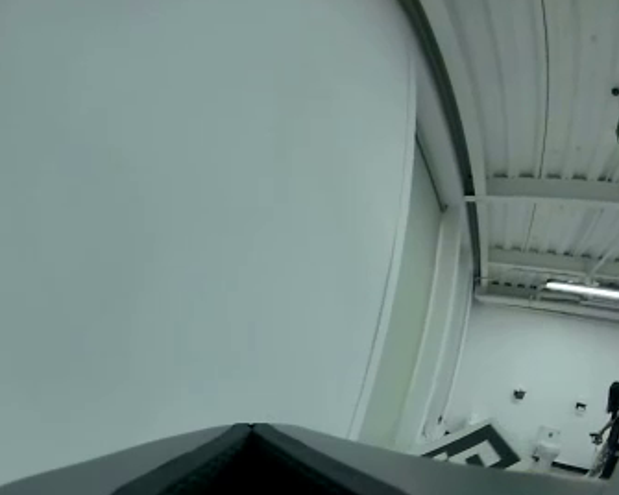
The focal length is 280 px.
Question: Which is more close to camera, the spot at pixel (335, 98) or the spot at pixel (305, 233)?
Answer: spot at pixel (305, 233)

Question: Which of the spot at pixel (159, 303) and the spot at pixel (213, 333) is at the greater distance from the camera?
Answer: spot at pixel (213, 333)

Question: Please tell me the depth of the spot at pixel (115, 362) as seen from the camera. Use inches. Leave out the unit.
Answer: 9

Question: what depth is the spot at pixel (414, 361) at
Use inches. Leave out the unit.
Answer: 86

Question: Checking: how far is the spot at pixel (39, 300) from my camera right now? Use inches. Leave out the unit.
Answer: 7

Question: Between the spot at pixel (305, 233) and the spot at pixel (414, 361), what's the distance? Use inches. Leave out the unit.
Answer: 83

